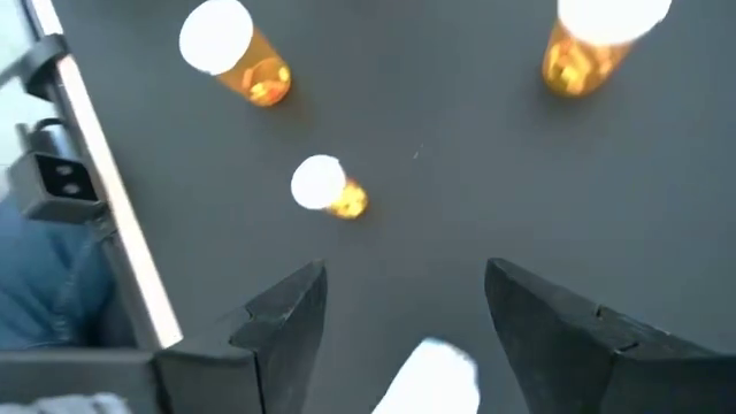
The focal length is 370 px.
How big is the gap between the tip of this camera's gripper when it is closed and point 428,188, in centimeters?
13.8

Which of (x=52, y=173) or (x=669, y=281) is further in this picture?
(x=52, y=173)

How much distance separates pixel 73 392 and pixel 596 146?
9.88 inches

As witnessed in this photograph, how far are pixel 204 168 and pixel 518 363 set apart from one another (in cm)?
26.7

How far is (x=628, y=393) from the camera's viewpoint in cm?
5.5

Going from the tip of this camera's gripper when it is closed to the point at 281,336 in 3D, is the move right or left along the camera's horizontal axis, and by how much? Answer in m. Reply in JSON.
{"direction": "left", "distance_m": 0.027}

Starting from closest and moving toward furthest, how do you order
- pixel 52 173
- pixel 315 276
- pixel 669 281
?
pixel 315 276 → pixel 669 281 → pixel 52 173

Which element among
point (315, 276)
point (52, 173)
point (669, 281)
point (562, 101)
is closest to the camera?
point (315, 276)

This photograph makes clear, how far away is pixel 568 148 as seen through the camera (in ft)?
0.731

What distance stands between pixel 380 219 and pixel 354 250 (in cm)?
2.6

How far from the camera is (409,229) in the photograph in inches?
9.41

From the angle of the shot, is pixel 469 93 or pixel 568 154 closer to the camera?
pixel 568 154

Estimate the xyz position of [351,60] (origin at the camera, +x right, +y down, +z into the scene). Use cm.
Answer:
(-1.3, -10.8, 27.0)

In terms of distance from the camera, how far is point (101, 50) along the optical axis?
338mm

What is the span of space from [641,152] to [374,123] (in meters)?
0.162

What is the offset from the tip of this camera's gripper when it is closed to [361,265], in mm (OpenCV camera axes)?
(-16, 18, 134)

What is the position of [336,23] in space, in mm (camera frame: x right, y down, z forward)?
(-25, -139, 279)

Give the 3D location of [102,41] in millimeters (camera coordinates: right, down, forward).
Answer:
(-245, -154, 339)

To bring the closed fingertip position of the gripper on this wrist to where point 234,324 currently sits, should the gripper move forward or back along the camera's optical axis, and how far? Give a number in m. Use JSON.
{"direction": "back", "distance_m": 0.043}

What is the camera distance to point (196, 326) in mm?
267

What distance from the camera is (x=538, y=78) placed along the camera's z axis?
0.767 ft

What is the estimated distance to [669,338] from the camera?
0.062m

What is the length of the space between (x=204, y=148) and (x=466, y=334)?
234 millimetres

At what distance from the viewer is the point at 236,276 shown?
0.870ft

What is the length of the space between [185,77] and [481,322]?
0.294 m

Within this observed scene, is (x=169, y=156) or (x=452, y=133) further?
(x=169, y=156)

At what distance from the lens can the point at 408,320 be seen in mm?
230
